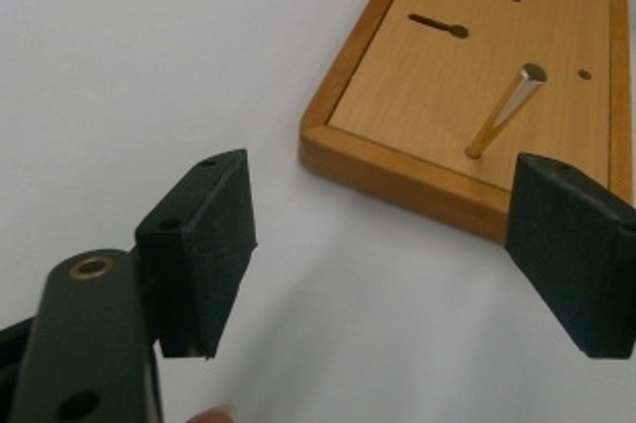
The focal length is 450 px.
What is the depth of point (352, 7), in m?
0.23
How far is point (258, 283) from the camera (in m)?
0.14
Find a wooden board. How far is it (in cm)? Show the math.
Location: (416, 82)
Endpoints: (347, 44), (628, 138)
Apparent span = √((628 - 347)² + (138 - 44)²) = 296 px
Physical span ≈ 11.8 cm
Distance = focal length · physical span / apparent span = 450 · 11.8 / 296 = 17.9 cm
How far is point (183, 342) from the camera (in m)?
0.08
